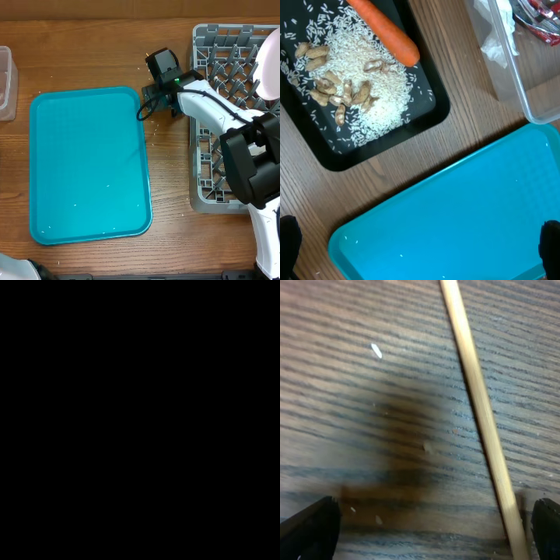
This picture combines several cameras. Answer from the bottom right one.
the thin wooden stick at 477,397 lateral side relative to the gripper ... Right
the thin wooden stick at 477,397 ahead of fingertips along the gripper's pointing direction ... 0.03 metres
